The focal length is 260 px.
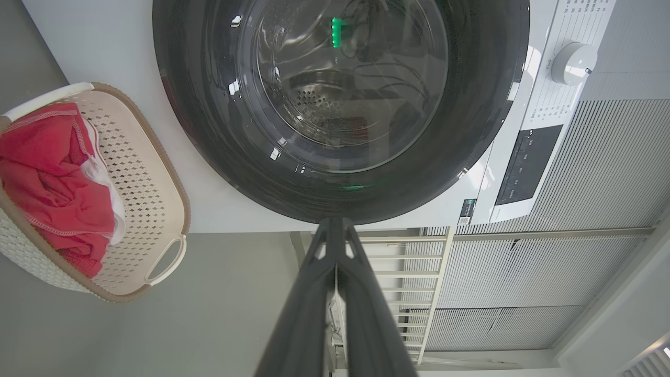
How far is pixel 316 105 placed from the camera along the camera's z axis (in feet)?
1.452

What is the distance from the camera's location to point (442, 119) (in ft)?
1.258

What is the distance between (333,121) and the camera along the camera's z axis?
1.486 ft

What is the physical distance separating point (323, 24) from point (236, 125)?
0.680 ft

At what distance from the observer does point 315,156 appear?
1.567ft

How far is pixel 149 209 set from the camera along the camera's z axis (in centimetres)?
47.2

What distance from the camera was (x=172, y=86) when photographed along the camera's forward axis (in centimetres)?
34.6

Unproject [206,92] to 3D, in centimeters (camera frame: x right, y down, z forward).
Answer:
(-18.7, -16.1, 36.3)

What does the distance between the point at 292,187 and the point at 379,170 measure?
6.43 inches

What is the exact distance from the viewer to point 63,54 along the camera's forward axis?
0.356m

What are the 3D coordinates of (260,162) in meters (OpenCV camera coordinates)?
(-0.135, -0.075, 0.460)

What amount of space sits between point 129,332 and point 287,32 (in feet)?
2.245

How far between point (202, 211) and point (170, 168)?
98 millimetres

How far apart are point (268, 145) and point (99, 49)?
0.280m

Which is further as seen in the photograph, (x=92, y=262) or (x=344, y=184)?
(x=344, y=184)

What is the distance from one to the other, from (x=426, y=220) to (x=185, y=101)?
0.458 m

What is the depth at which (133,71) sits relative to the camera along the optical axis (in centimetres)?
36.9

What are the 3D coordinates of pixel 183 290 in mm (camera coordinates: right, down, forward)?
(-449, 254, 746)

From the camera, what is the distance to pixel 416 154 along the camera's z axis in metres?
0.416
